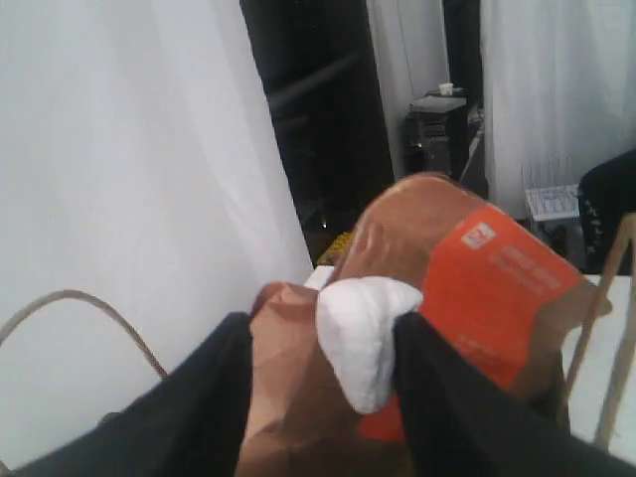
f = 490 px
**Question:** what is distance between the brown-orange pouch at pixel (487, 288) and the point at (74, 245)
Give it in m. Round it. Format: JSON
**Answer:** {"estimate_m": 0.48}

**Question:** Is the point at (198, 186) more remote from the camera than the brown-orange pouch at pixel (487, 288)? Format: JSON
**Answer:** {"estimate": true}

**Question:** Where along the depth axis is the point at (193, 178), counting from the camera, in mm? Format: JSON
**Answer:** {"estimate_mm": 661}

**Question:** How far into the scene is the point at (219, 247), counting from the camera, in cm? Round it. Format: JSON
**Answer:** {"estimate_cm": 71}

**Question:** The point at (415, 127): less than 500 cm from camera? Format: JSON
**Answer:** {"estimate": true}

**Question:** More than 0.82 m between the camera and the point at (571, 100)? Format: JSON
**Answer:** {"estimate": true}

